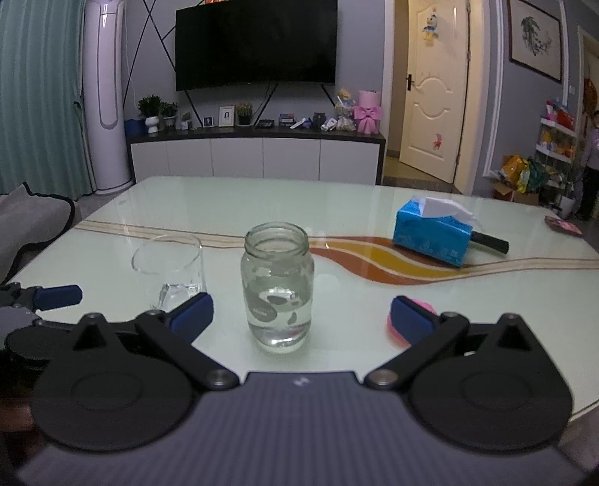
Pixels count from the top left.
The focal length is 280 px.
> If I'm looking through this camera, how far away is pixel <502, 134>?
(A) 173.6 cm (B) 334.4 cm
(A)
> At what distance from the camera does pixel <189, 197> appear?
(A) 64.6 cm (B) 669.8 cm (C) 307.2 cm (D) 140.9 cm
(A)
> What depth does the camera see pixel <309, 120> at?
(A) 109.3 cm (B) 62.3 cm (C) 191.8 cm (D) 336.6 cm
(C)
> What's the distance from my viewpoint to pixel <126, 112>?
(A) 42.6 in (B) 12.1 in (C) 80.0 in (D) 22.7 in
(C)
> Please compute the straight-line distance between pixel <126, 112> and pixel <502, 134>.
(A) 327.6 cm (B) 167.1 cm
(A)
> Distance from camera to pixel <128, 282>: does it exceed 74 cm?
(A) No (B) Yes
(A)
